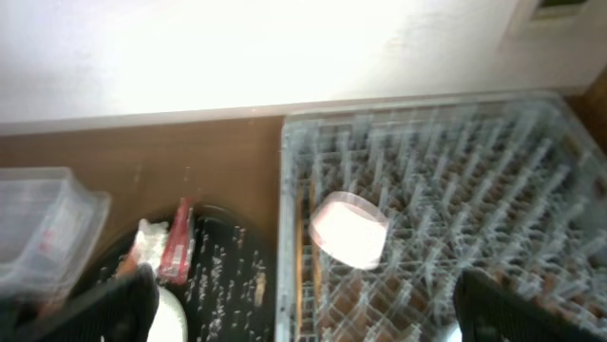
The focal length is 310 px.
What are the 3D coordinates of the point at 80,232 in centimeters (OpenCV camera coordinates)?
(-42.2, 11.6, 57.4)

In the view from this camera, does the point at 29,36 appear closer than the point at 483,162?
No

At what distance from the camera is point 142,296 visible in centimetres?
8.7

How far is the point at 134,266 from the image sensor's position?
521mm

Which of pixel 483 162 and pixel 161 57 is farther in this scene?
pixel 161 57

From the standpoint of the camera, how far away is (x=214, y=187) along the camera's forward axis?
0.631 meters

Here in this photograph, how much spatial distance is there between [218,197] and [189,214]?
0.235ft

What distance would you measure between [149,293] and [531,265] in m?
0.535

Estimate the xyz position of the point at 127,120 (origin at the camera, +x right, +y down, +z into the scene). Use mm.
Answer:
(-454, -131, 787)

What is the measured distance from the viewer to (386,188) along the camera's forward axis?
1.851ft

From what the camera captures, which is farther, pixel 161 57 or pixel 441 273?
pixel 161 57

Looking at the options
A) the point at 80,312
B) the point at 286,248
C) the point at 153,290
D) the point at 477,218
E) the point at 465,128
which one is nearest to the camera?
the point at 80,312

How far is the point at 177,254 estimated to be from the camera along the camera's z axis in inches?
20.98

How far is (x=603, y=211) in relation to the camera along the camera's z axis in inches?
17.79

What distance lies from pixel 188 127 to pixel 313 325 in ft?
1.753

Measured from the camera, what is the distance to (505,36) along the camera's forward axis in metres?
0.602

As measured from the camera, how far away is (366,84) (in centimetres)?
70.4

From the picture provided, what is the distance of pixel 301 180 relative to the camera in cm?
60.1

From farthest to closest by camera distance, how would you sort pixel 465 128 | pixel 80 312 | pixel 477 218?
1. pixel 465 128
2. pixel 477 218
3. pixel 80 312

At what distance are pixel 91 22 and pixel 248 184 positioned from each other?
1.463ft

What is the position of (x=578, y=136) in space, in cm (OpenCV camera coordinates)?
(43.7, -5.5, 48.7)

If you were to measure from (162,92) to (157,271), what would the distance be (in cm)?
42.4

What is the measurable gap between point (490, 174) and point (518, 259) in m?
0.151
